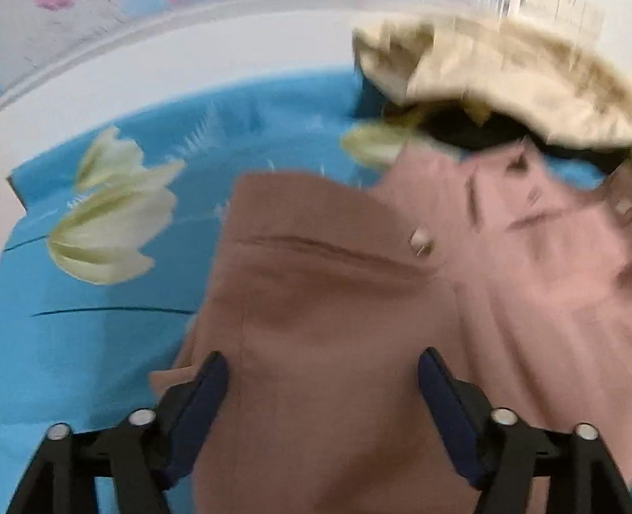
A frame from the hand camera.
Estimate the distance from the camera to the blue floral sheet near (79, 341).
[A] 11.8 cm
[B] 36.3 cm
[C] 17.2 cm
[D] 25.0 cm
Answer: C
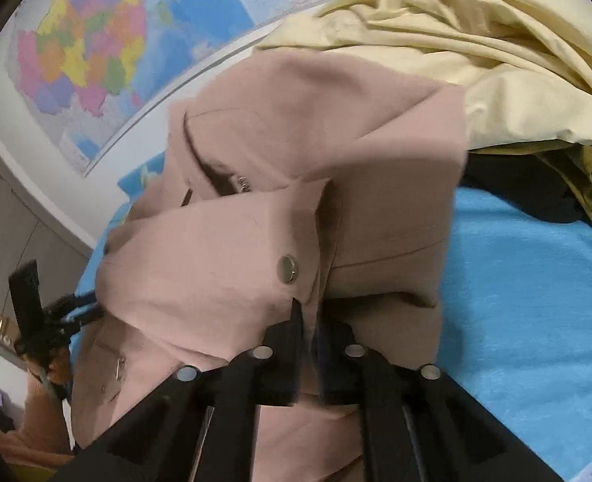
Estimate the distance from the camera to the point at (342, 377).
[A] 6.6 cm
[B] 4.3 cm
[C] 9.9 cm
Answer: A
